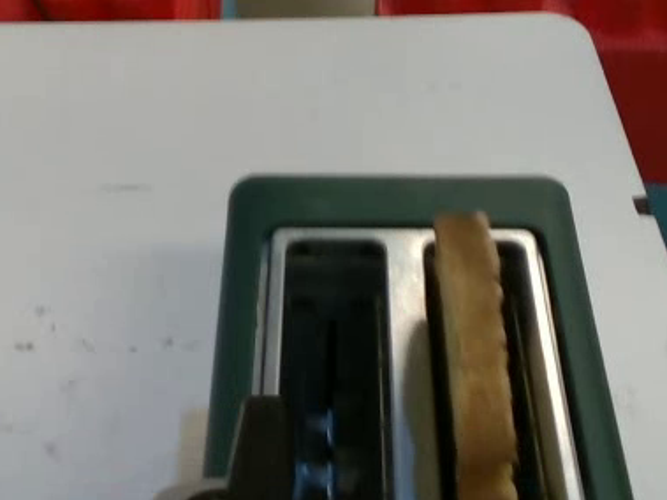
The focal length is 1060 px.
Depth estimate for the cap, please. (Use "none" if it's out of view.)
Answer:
none
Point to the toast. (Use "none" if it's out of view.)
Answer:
(474, 400)
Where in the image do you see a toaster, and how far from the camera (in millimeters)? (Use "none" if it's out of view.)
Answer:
(402, 199), 390 mm
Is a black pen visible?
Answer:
No
